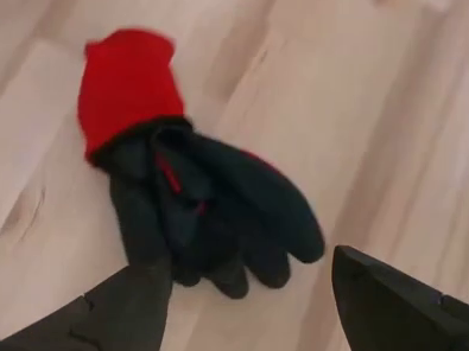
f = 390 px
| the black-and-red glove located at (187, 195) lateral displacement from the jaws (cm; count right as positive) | -2.8 |
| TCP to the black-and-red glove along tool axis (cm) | 10.8 |
